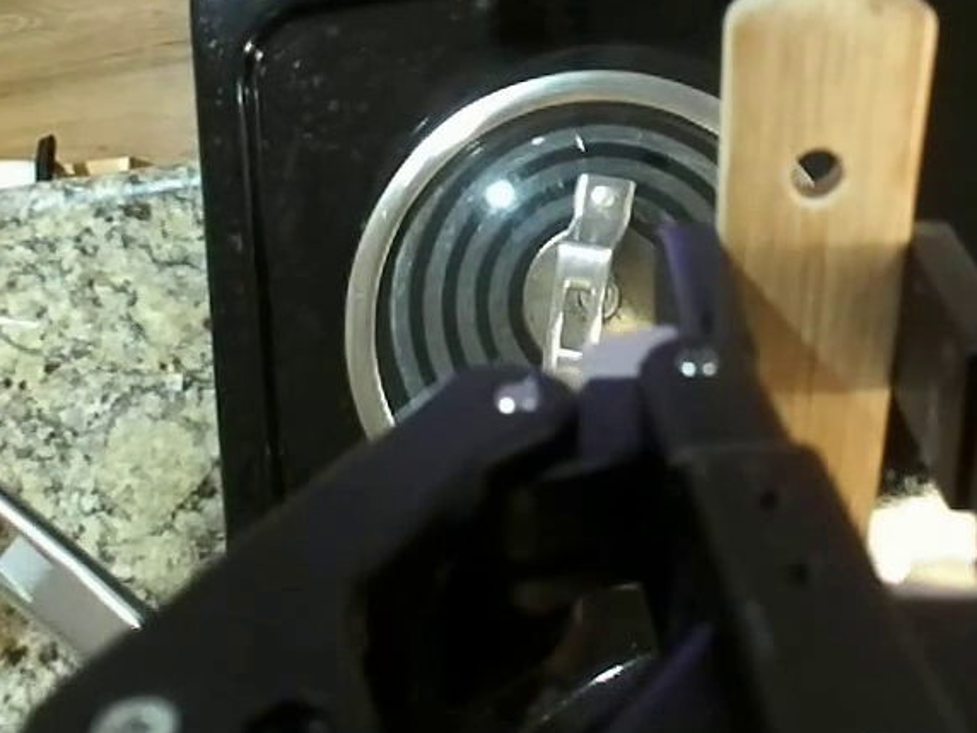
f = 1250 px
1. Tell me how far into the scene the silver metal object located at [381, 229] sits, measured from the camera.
0.44 m
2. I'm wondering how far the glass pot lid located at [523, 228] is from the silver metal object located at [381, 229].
0.05 m
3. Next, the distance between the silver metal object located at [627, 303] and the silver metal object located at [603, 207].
0.04 m
